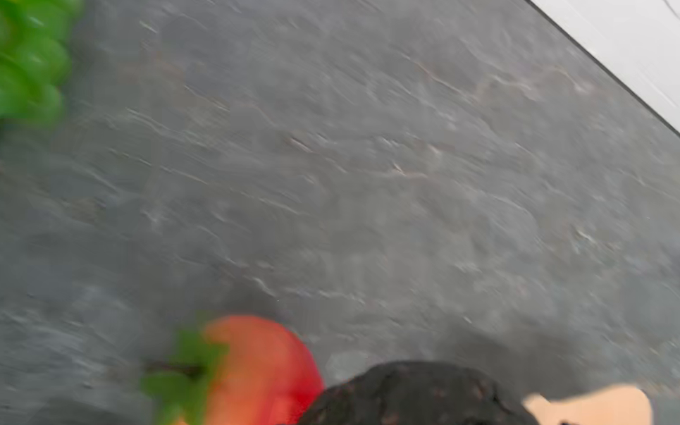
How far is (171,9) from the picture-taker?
286 millimetres

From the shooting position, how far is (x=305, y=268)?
273 millimetres

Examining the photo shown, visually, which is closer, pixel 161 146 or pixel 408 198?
pixel 161 146

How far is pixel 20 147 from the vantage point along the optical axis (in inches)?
9.28

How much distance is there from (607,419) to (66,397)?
0.897 feet

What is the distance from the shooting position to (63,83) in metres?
0.251

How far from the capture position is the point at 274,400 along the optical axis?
7.90 inches

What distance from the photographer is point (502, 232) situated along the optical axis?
0.348 m

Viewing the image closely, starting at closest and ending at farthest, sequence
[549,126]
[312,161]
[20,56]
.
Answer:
1. [20,56]
2. [312,161]
3. [549,126]

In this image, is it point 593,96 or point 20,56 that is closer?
point 20,56

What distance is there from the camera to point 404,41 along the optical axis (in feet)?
1.193

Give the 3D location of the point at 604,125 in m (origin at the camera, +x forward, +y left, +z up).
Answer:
(0.464, -0.287, 0.087)

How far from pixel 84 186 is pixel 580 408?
28.0 cm

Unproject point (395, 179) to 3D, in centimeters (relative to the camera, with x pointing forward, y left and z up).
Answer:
(31.9, -4.0, 2.1)

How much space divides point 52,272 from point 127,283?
2.8 cm

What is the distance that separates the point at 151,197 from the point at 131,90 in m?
0.055

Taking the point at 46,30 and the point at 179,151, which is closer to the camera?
the point at 46,30

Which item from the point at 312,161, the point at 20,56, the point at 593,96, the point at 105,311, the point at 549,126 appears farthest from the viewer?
the point at 593,96

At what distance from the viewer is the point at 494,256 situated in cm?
33.8

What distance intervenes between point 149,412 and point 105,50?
166 mm

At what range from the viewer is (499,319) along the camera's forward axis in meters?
0.322

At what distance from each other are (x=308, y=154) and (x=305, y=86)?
4.5 cm

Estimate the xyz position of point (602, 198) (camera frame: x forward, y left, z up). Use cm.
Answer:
(42.2, -25.6, 1.2)
